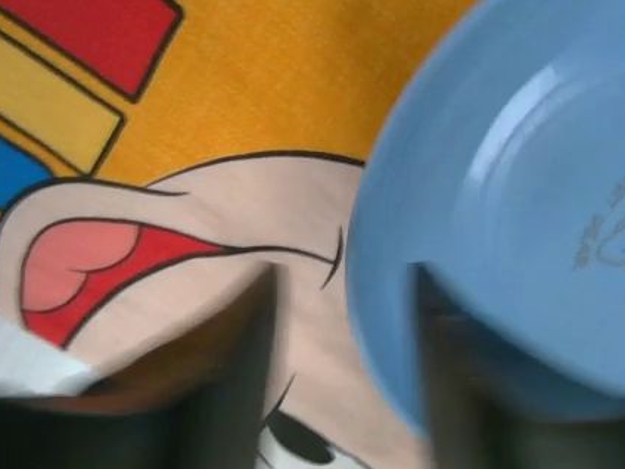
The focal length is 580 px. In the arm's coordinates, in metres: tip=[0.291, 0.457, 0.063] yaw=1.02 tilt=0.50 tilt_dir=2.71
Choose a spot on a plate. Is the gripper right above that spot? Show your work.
Plate: at (603, 158)
Spot straight below the gripper: (348, 247)
Offset right in the picture ≈ 0.074 m
Offset up in the picture ≈ 0.022 m
Picture right, in the arm's axes = (cos(yaw), sin(yaw)) = (cos(1.02), sin(1.02)) = (0.523, 0.852)
Picture up, in the arm's axes = (-sin(yaw), cos(yaw)) = (-0.852, 0.523)
Move = offset right × picture right + offset up × picture up = 0.074 × (0.523, 0.852) + 0.022 × (-0.852, 0.523) = (0.020, 0.075) m
Target = tip + move = (0.291, 0.457) + (0.020, 0.075) = (0.311, 0.532) m
Length of the move = √(0.020² + 0.075²) = 0.078 m
Lined up (within 0.02 m)? 0.078 ≥ 0.02, so no
